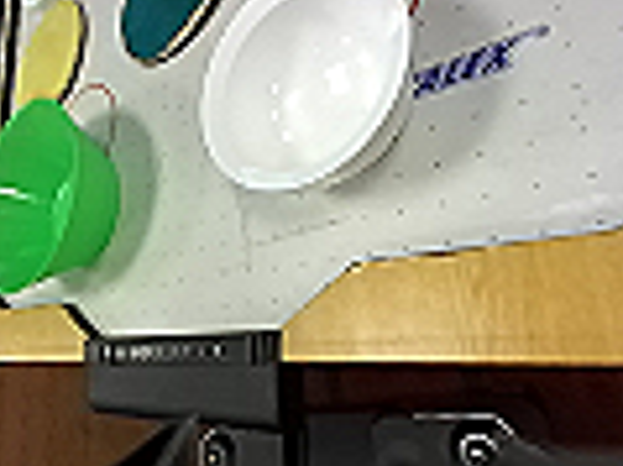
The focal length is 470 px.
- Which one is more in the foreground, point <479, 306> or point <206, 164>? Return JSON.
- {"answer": "point <479, 306>"}
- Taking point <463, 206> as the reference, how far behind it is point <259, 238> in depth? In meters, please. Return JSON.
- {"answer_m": 0.086}
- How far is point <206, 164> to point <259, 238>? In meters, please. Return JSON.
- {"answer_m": 0.098}
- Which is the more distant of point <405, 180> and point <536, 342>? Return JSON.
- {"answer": "point <405, 180>"}
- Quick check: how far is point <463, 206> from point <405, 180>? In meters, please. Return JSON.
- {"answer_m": 0.042}
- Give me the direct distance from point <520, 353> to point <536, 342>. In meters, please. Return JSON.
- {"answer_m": 0.009}
